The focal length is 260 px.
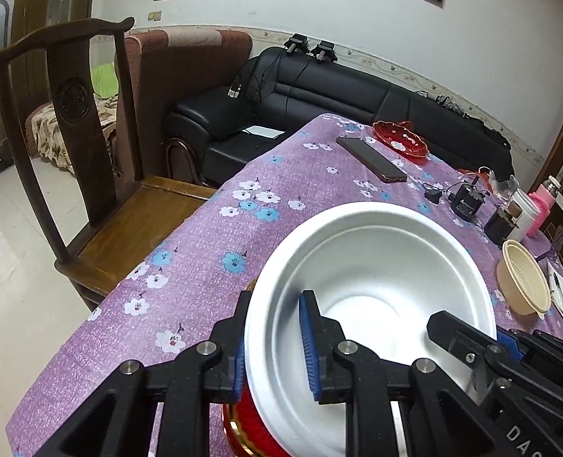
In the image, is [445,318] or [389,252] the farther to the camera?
[389,252]

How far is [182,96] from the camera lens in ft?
3.773

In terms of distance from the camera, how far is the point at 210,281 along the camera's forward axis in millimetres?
207

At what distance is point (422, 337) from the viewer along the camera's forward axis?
13.0 centimetres

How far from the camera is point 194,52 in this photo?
102.5 centimetres

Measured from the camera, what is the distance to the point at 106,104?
1.373m

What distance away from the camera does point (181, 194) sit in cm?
71.4

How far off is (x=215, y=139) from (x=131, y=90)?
24.51 inches

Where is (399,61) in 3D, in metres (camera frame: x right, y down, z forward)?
(0.760, -1.067, 1.262)

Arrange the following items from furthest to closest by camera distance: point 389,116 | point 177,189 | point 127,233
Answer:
point 389,116 → point 177,189 → point 127,233

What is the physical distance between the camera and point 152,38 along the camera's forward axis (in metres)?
0.764

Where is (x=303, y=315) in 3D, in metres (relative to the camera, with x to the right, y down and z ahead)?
(0.009, 0.035, 0.099)

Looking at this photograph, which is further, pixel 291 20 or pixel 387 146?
pixel 291 20

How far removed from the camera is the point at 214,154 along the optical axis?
3.723ft

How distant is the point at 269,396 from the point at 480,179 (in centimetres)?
56.7

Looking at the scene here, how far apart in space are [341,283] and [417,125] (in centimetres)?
148.0

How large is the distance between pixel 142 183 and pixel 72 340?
0.675m

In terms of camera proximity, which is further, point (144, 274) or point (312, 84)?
point (312, 84)

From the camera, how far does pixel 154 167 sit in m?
1.253

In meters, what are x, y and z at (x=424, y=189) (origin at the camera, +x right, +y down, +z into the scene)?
(0.293, -0.080, 0.464)

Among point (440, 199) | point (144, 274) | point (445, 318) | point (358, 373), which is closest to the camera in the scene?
point (358, 373)

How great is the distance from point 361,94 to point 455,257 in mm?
1434

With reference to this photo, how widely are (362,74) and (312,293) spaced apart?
5.224 ft
